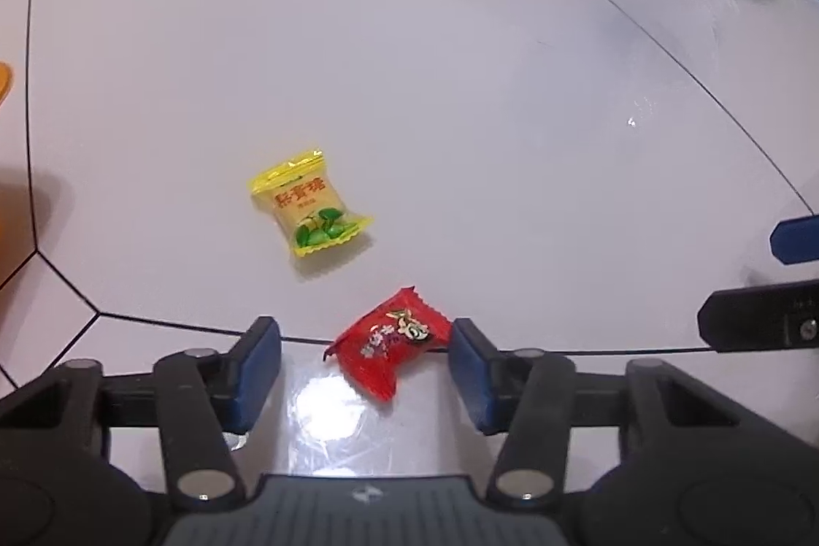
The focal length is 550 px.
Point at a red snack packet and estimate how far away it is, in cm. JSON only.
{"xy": [392, 344], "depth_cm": 16.9}
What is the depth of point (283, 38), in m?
0.28
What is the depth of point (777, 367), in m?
0.18
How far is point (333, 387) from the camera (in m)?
0.17
